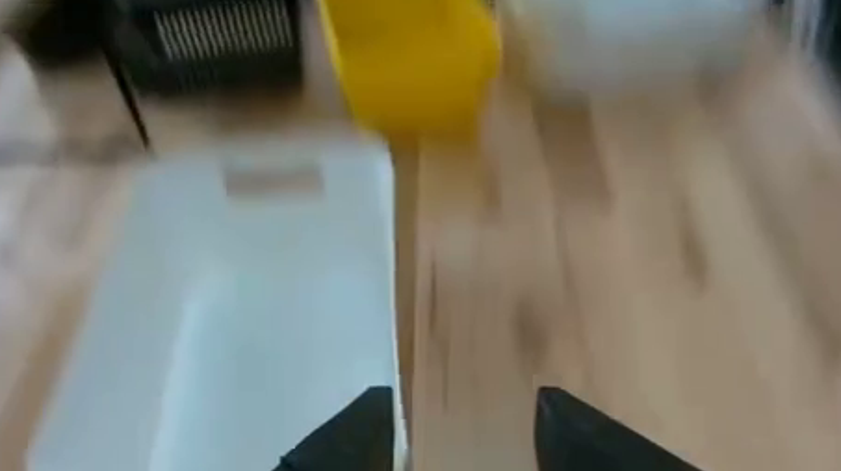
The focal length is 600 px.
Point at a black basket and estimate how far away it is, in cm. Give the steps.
Pixel: (205, 26)
Opposite edges: (114, 36), (299, 28)
Span in pixels = √((299 − 114)² + (36 − 28)²) = 185 px
Real span ≈ 16.6 cm
Distance = focal length × real span / span in pixels = 600 × 16.6 / 185 = 53.8 cm
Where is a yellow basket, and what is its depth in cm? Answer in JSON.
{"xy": [407, 21], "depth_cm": 52.3}
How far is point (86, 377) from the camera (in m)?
0.25
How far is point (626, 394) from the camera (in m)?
0.32
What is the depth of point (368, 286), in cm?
37.0
